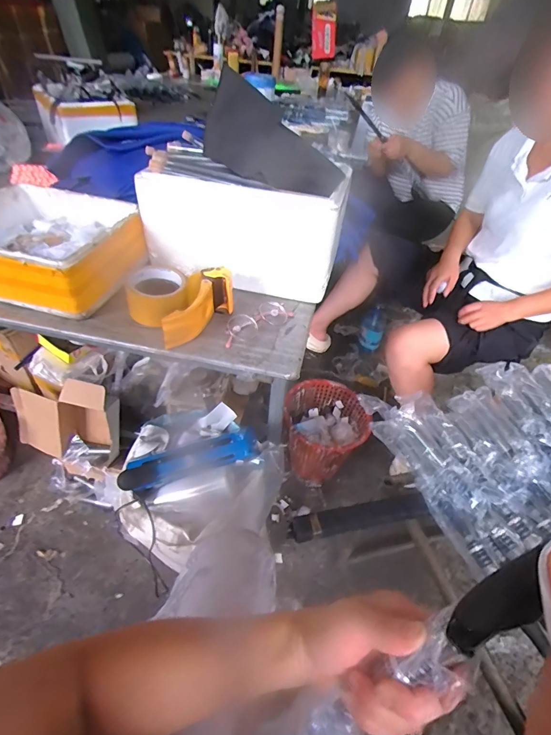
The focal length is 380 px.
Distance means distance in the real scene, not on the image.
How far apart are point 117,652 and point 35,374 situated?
41.10 inches

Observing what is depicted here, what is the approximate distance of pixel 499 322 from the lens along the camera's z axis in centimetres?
101.6

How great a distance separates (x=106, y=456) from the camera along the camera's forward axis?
1.148 metres

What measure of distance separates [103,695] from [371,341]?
5.356ft

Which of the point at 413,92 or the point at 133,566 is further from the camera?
the point at 413,92

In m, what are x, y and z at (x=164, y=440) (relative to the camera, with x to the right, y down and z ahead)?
(-0.270, 0.179, 0.925)

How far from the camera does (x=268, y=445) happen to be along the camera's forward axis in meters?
0.938

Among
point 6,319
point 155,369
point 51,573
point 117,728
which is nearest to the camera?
point 117,728

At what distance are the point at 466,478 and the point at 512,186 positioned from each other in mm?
782

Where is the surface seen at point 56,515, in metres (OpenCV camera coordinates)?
(-0.669, 0.453, 1.148)

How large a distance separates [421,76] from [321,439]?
1574mm

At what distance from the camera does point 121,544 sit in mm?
1064

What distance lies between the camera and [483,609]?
0.234m

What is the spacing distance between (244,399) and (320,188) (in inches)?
37.03

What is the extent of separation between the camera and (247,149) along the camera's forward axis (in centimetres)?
62.7

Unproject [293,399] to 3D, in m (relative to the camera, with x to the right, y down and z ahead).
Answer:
(0.061, 0.107, 1.289)

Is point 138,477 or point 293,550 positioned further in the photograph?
point 293,550

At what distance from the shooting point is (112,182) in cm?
80.7

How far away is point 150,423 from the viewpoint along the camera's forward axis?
92.1 cm

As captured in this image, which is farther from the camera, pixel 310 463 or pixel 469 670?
pixel 310 463

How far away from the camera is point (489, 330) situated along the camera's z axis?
40.58 inches

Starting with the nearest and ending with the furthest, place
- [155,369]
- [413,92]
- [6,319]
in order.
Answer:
[6,319]
[155,369]
[413,92]

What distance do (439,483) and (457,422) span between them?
0.508ft
